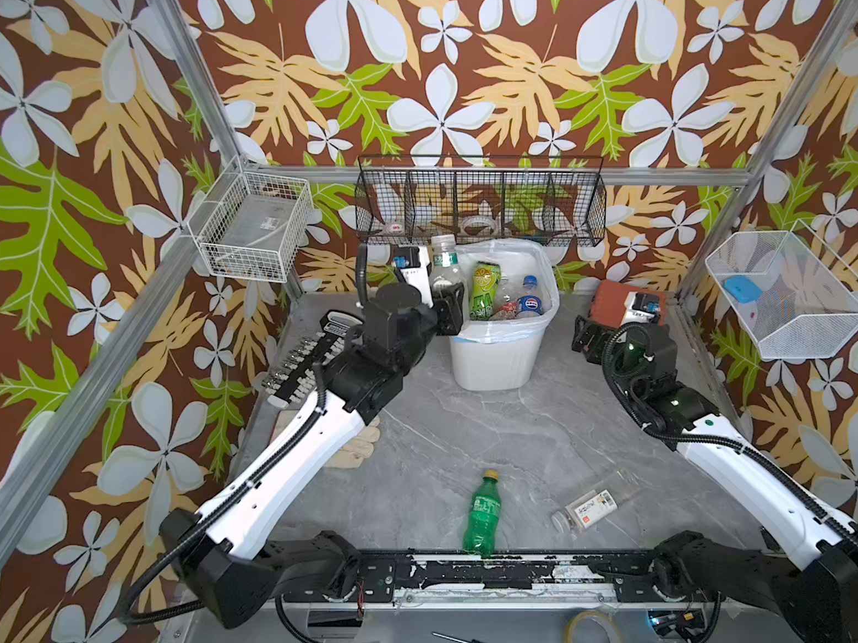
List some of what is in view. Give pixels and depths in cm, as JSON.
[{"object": "white wire basket", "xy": [251, 226], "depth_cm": 86.3}, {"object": "black base rail", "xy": [672, 575], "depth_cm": 66.2}, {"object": "clear tape roll", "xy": [473, 225], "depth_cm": 99.8}]
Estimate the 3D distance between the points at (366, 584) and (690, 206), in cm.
112.9
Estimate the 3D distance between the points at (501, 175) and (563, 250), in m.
0.315
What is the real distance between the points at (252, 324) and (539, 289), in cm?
72.4
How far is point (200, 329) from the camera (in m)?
0.819
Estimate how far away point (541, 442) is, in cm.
93.5
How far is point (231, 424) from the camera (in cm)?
93.6
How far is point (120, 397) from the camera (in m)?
0.624
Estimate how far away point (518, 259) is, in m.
0.933
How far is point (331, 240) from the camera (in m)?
1.111
